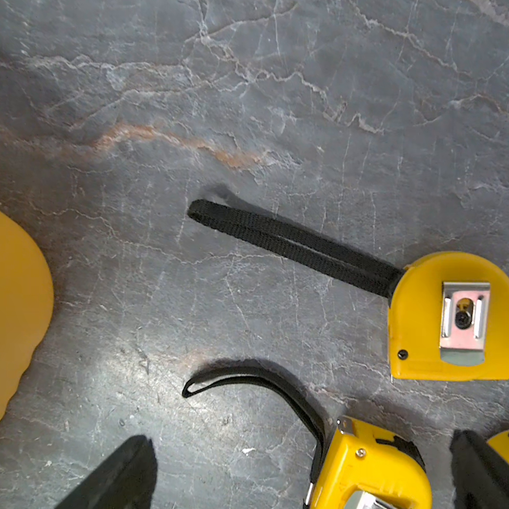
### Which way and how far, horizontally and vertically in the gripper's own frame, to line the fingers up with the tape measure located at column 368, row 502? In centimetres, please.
3.2 right, 8.6 down

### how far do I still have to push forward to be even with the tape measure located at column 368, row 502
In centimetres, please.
4.3

